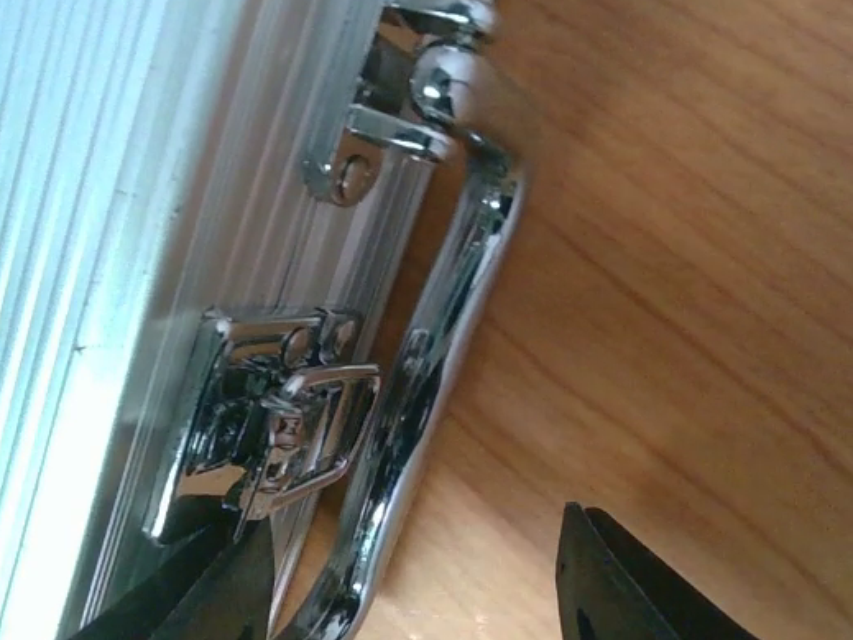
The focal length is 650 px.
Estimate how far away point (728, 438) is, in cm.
10.2
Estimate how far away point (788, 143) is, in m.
0.10
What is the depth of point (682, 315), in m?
0.10
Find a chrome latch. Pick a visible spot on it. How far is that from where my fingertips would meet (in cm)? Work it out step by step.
Where the fingertips would meet: at (413, 541), depth ≈ 9.5 cm
Chrome latch: at (276, 413), depth ≈ 8.1 cm
Forward = object depth − fingertip depth = 8.1 − 9.5 = -1.4 cm
Right of the fingertips ≈ -1.7 cm
Down from the fingertips ≈ -2.1 cm
Total distance = √(forward² + right² + down²) = √((-1.4)² + (-1.7)² + (-2.1)²) = 3.0 cm
